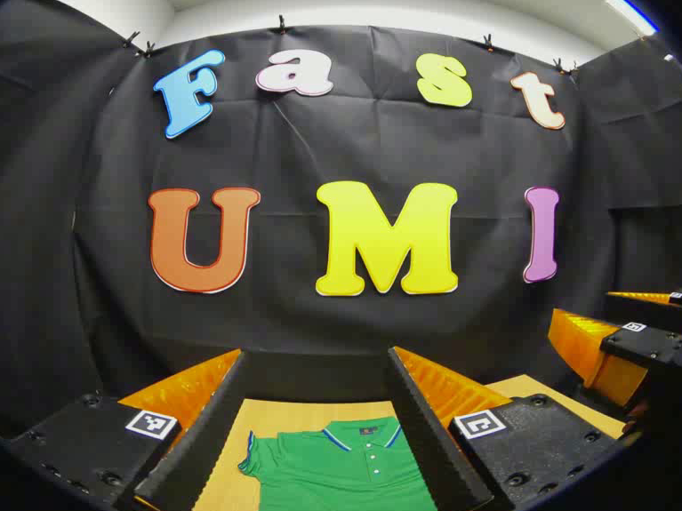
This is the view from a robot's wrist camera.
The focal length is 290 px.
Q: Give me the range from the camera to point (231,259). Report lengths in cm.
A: Around 61.9 centimeters.
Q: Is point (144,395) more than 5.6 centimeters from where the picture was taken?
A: yes
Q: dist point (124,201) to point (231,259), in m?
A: Estimated: 0.365 meters.
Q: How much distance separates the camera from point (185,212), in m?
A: Point (185,212) sits about 0.622 meters away.
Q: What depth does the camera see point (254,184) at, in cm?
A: Around 63.9 centimeters.
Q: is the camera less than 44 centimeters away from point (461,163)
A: no
